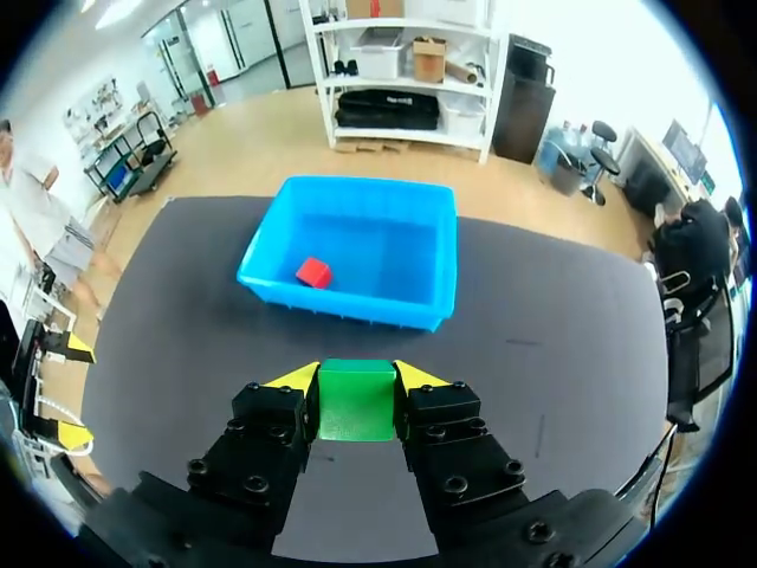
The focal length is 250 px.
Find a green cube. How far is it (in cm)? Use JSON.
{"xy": [355, 400], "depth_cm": 9.7}
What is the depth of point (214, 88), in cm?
252.5
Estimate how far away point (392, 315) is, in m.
0.25
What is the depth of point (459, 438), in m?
0.06
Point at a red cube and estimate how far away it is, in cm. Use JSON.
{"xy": [312, 272], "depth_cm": 29.1}
